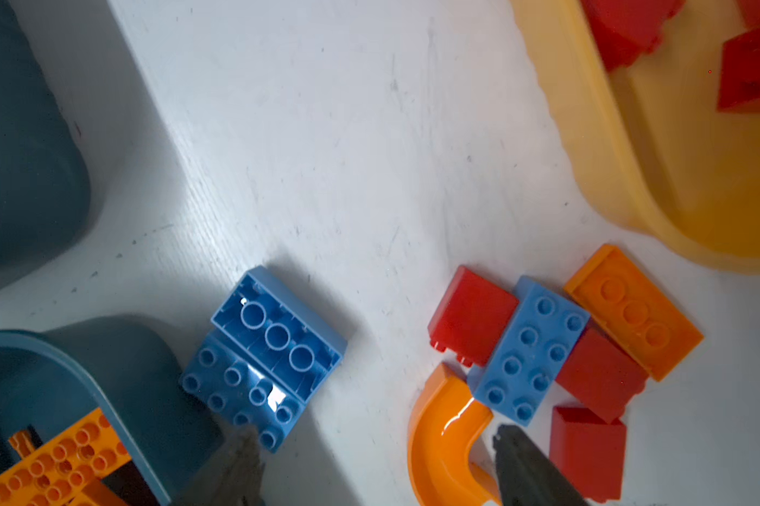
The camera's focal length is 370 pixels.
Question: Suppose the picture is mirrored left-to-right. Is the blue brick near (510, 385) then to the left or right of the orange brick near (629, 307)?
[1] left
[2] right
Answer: [2] right

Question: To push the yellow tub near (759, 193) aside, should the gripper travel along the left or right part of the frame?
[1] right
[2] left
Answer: [1] right

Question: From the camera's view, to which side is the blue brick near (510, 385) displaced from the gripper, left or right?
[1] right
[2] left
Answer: [1] right

